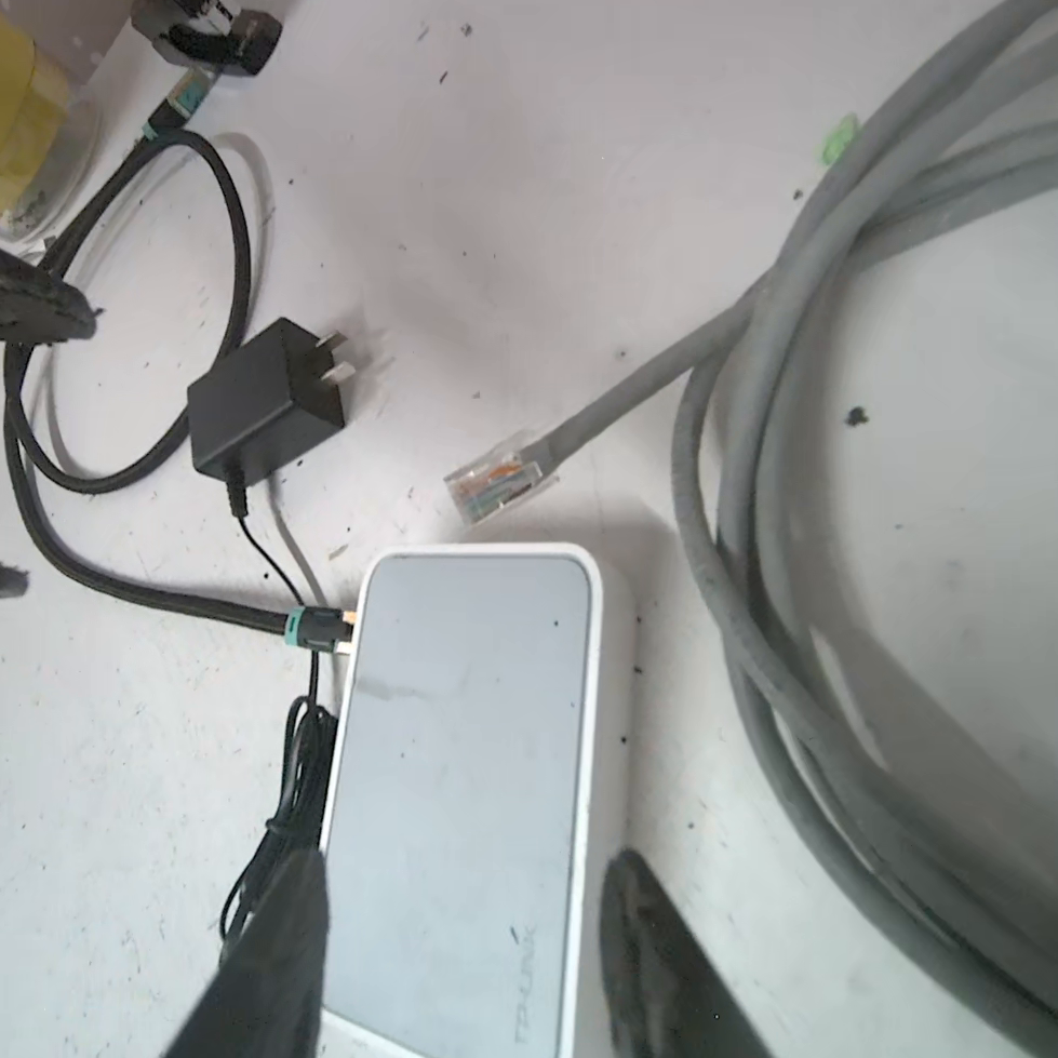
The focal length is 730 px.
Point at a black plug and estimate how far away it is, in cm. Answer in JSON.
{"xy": [262, 402], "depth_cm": 24.1}
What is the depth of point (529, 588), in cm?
16.7
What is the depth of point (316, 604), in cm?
23.4
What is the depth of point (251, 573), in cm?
25.5
